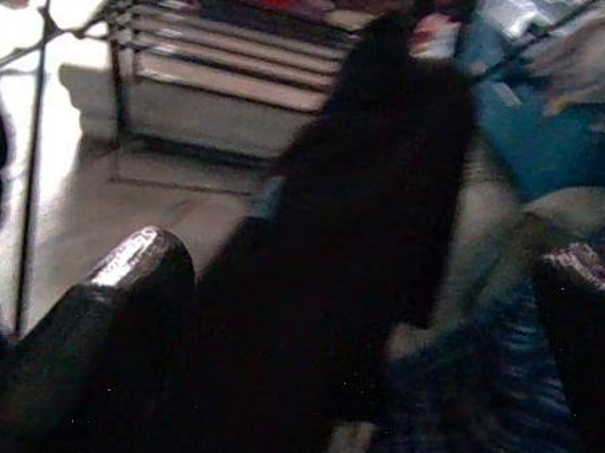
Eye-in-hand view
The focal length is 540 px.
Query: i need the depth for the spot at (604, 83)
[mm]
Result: Approx. 780 millimetres
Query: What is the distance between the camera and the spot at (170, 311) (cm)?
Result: Approx. 8.9 centimetres
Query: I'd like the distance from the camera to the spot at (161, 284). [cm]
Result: Approx. 8.4 centimetres
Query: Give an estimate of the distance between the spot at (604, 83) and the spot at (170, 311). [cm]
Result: Approx. 86.5 centimetres
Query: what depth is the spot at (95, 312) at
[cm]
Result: Approx. 6.8 centimetres
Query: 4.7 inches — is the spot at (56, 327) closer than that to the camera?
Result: Yes
